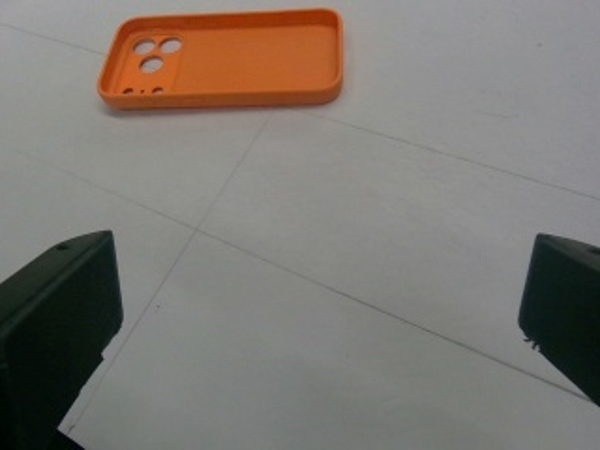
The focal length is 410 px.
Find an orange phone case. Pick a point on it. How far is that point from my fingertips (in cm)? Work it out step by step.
Where the fingertips would meet: at (312, 248), depth ≈ 11.2 cm
Orange phone case: at (239, 59), depth ≈ 26.8 cm
Ahead = object depth − fingertip depth = 26.8 − 11.2 = 15.6 cm
Right of the fingertips ≈ -3.6 cm
Down from the fingertips ≈ -11.6 cm
Total distance = √(ahead² + right² + down²) = √(15.6² + (-3.6)² + (-11.6)²) = 19.8 cm
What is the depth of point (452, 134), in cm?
22.1
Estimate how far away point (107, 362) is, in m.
0.190
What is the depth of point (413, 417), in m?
0.163
